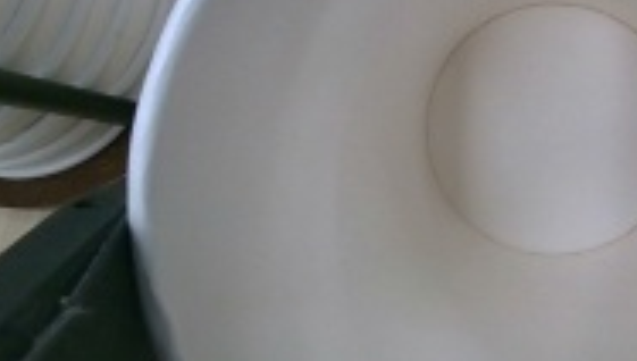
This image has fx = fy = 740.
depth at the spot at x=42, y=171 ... 0.196 m
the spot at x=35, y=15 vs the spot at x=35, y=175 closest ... the spot at x=35, y=15
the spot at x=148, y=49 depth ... 0.181 m
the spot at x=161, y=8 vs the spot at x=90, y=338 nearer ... the spot at x=90, y=338
